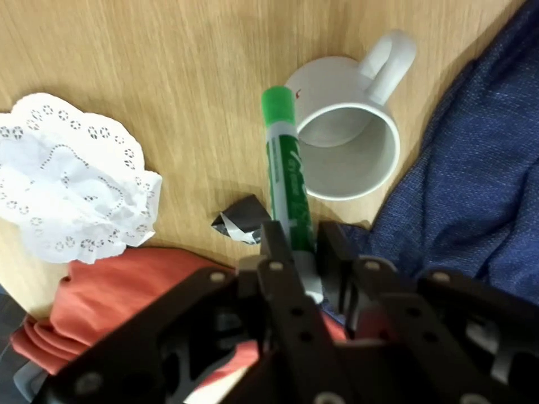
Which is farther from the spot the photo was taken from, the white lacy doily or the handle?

The white lacy doily

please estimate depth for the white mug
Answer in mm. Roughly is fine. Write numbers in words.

Three hundred twelve millimetres

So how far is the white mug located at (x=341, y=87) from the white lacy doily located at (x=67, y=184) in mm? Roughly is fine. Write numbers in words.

Three hundred fourteen millimetres

